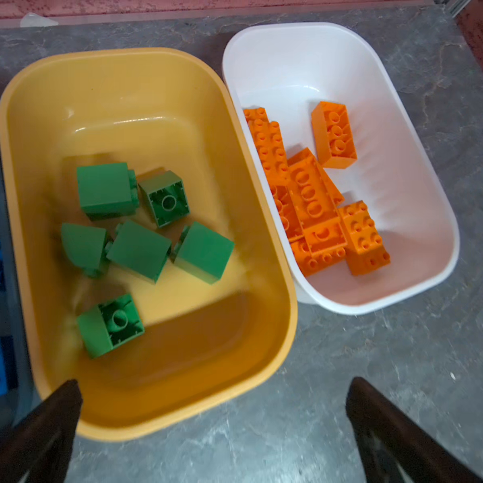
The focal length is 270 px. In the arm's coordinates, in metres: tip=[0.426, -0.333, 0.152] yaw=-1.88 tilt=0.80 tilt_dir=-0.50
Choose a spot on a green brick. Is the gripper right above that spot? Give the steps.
Green brick: pixel (204, 248)
Spot straight below the gripper: (180, 361)
Gap right in the image ≈ 0.014 m
Gap up in the image ≈ 0.079 m
Image right, in the arm's axes = (cos(yaw), sin(yaw)) = (cos(-1.88), sin(-1.88)) = (-0.304, -0.953)
Image up, in the arm's axes = (-sin(yaw), cos(yaw)) = (0.953, -0.304)
Move = gap right × image right + gap up × image up = 0.014 × (-0.304, -0.953) + 0.079 × (0.953, -0.304) = (0.071, -0.037) m
Target = tip + move = (0.426, -0.333) + (0.071, -0.037) = (0.497, -0.370) m
Length of the move = √(0.071² + (-0.037)²) = 0.080 m
Lined up (within 0.02 m)? 0.080 ≥ 0.02, so no
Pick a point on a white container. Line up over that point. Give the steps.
White container: pixel (290, 66)
Spot straight below the gripper: (180, 361)
Gap right in the image ≈ 0.106 m
Gap up in the image ≈ 0.270 m
Image right, in the arm's axes = (cos(yaw), sin(yaw)) = (cos(-1.88), sin(-1.88)) = (-0.304, -0.953)
Image up, in the arm's axes = (-sin(yaw), cos(yaw)) = (0.953, -0.304)
Move = gap right × image right + gap up × image up = 0.106 × (-0.304, -0.953) + 0.270 × (0.953, -0.304) = (0.225, -0.183) m
Target = tip + move = (0.426, -0.333) + (0.225, -0.183) = (0.651, -0.516) m
Length of the move = √(0.225² + (-0.183)²) = 0.290 m
Lined up before the move (within 0.02 m)? 0.290 ≥ 0.02, so no
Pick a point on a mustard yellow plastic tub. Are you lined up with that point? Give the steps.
Mustard yellow plastic tub: pixel (140, 108)
Spot straight below the gripper: (180, 361)
Gap right in the image ≈ -0.045 m
Gap up in the image ≈ 0.208 m
Image right, in the arm's axes = (cos(yaw), sin(yaw)) = (cos(-1.88), sin(-1.88)) = (-0.304, -0.953)
Image up, in the arm's axes = (-sin(yaw), cos(yaw)) = (0.953, -0.304)
Move = gap right × image right + gap up × image up = -0.045 × (-0.304, -0.953) + 0.208 × (0.953, -0.304) = (0.212, -0.020) m
Target = tip + move = (0.426, -0.333) + (0.212, -0.020) = (0.638, -0.353) m
Length of the move = √(0.212² + (-0.020)²) = 0.213 m
Lined up (within 0.02 m)? 0.213 ≥ 0.02, so no
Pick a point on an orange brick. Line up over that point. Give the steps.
Orange brick: pixel (335, 149)
Spot straight below the gripper: (180, 361)
Gap right in the image ≈ 0.152 m
Gap up in the image ≈ 0.185 m
Image right, in the arm's axes = (cos(yaw), sin(yaw)) = (cos(-1.88), sin(-1.88)) = (-0.304, -0.953)
Image up, in the arm's axes = (-sin(yaw), cos(yaw)) = (0.953, -0.304)
Move = gap right × image right + gap up × image up = 0.152 × (-0.304, -0.953) + 0.185 × (0.953, -0.304) = (0.130, -0.201) m
Target = tip + move = (0.426, -0.333) + (0.130, -0.201) = (0.556, -0.534) m
Length of the move = √(0.130² + (-0.201)²) = 0.239 m
Lined up before the move (within 0.02 m)? 0.239 ≥ 0.02, so no
